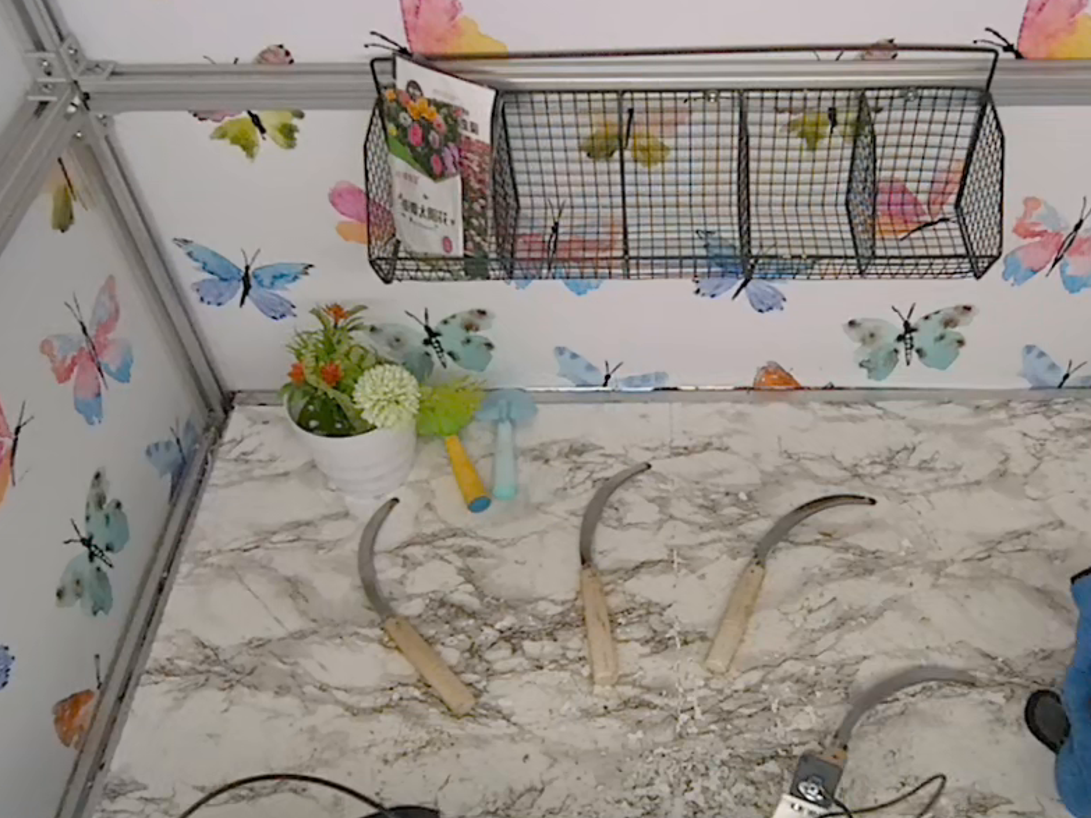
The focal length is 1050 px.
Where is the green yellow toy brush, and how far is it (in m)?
(445, 413), 1.198 m
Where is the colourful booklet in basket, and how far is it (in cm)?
(432, 110), 88.6 cm
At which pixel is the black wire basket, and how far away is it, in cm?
(704, 159), 98.7 cm
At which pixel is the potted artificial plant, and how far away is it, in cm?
(353, 410), 102.9 cm
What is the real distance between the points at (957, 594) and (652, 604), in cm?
30.8
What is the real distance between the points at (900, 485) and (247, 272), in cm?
74.9
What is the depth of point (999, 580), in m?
1.075
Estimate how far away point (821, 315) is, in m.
1.200
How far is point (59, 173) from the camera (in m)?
0.984
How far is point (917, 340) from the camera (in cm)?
122.4
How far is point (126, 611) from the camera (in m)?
1.096
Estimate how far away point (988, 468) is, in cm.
116.5
